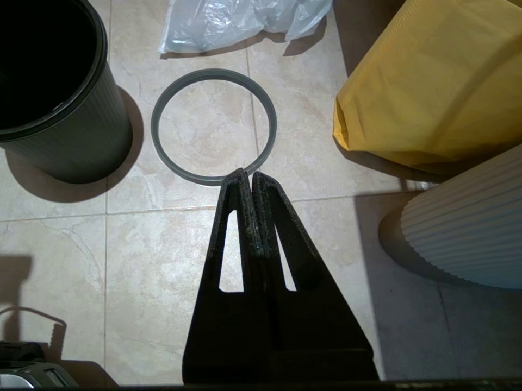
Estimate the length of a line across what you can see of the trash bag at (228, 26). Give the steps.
Physical span ≈ 31.0 cm
Edge pixels: (165, 26), (316, 26)
Span in pixels = 316 - 165 = 151 px
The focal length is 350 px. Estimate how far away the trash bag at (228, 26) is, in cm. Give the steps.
Depth = focal length * physical span / span in pixels = 350 * 31.0 / 151 = 71.9 cm
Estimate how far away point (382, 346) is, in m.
0.61
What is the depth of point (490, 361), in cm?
61.3
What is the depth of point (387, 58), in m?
0.52
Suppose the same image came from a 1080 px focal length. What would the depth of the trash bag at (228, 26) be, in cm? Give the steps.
Depth = focal length * physical span / span in pixels = 1080 * 31.0 / 151 = 221.7 cm
